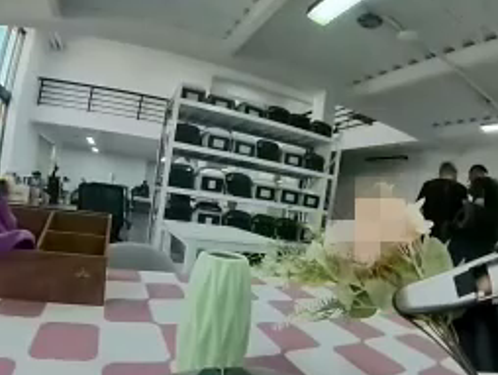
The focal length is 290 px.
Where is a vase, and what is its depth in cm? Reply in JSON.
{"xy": [216, 313], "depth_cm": 19.8}
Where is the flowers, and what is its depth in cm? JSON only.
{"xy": [348, 281], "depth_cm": 27.0}
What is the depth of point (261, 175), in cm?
336.3
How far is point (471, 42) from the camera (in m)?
2.080
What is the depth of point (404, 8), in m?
1.987
